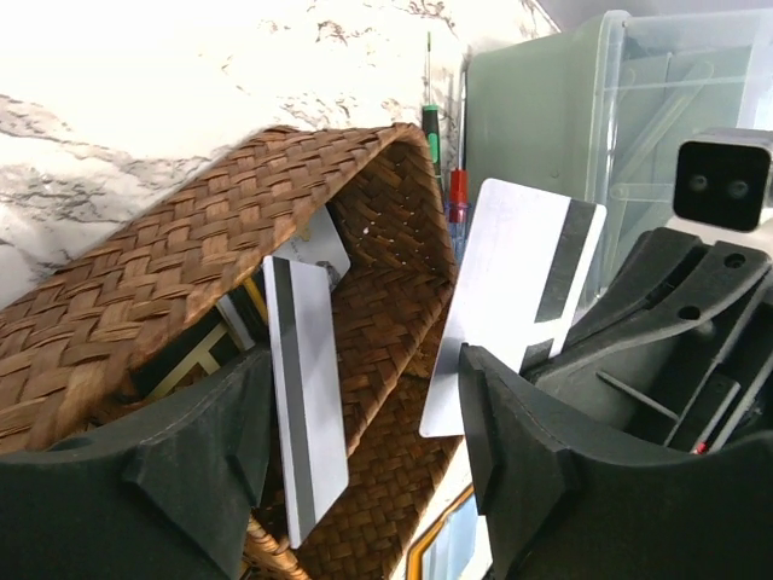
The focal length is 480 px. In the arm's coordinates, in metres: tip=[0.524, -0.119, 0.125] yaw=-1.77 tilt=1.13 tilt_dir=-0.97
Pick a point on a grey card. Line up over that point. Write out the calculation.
Grey card: at (312, 441)
Where the gripper would land: (312, 344)
Offset right in the picture ≈ -0.010 m
Offset up in the picture ≈ -0.030 m
Picture right, in the arm's axes = (cos(yaw), sin(yaw)) = (cos(-1.77), sin(-1.77)) = (-0.198, -0.980)
Picture up, in the arm's axes = (-sin(yaw), cos(yaw)) = (0.980, -0.198)
Move = offset right · picture right + offset up · picture up = -0.010 · (-0.198, -0.980) + (-0.030) · (0.980, -0.198) = (-0.027, 0.016) m
Goal = tip + move = (0.524, -0.119) + (-0.027, 0.016) = (0.497, -0.103) m
Length of the move = √((-0.027)² + 0.016²) = 0.031 m
Lined up before the move (within 0.02 m)? 0.031 ≥ 0.02, so no
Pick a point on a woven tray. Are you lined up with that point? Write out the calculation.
Woven tray: at (98, 319)
Where the gripper would land: (312, 344)
Offset right in the picture ≈ -0.056 m
Offset up in the picture ≈ 0.015 m
Picture right, in the arm's axes = (cos(yaw), sin(yaw)) = (cos(-1.77), sin(-1.77)) = (-0.198, -0.980)
Picture up, in the arm's axes = (-sin(yaw), cos(yaw)) = (0.980, -0.198)
Move = offset right · picture right + offset up · picture up = -0.056 · (-0.198, -0.980) + 0.015 · (0.980, -0.198) = (0.026, 0.052) m
Goal = tip + move = (0.524, -0.119) + (0.026, 0.052) = (0.550, -0.067) m
Length of the move = √(0.026² + 0.052²) = 0.058 m
Lined up (within 0.02 m)? 0.058 ≥ 0.02, so no
